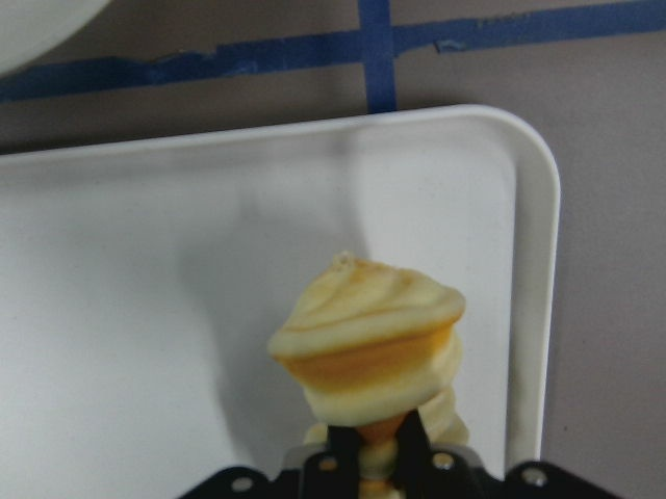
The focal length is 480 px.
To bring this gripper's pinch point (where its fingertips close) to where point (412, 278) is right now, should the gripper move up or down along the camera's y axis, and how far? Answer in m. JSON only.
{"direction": "up", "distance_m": 0.049}

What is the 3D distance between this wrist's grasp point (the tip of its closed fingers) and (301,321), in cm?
4.8

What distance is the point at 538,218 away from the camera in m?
0.174

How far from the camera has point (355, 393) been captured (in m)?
0.130

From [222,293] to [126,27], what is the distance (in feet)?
0.315

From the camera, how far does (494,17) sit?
155 millimetres

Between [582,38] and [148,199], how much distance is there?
157mm

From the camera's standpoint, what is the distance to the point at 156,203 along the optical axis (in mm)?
172

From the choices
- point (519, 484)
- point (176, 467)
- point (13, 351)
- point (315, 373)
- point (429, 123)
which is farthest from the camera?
point (176, 467)

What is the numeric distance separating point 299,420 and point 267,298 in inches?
2.36

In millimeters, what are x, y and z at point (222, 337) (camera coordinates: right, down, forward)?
(-45, 35, 193)

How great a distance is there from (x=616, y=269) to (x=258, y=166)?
0.144m

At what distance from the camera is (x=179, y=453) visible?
0.213m

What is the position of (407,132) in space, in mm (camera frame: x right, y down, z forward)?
(25, -40, 165)

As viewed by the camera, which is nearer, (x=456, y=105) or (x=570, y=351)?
(x=456, y=105)

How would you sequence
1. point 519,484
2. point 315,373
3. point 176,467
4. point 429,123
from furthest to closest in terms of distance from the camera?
1. point 176,467
2. point 429,123
3. point 315,373
4. point 519,484

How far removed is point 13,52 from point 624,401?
262mm

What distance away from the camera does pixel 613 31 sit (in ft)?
0.520

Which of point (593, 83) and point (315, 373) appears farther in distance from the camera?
point (593, 83)

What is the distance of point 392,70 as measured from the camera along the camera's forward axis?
0.160m

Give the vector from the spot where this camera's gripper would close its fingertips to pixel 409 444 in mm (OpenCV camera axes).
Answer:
(7, -7, -35)

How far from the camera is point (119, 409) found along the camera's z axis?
0.203 meters

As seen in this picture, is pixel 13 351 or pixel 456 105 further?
pixel 13 351

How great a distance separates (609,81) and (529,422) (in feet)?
0.460

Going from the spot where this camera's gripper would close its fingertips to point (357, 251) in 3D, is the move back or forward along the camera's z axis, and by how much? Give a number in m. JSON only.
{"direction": "forward", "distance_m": 0.022}

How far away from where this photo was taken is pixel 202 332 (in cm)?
19.2

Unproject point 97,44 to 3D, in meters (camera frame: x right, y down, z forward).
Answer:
(-0.075, -0.065, 0.153)
